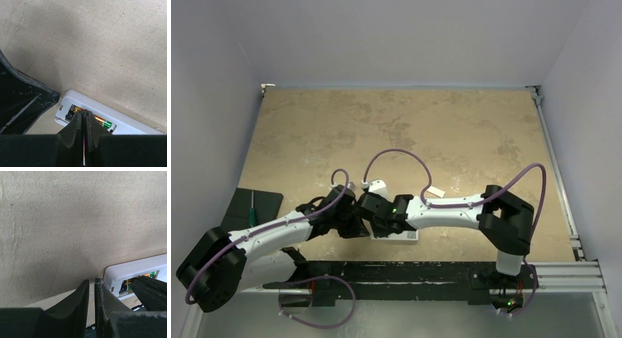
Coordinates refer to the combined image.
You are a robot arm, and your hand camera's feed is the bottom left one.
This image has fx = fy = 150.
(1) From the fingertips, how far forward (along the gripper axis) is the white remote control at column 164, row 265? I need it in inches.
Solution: About 0.9 in.
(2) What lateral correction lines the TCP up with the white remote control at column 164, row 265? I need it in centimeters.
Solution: 7.9 cm to the right.
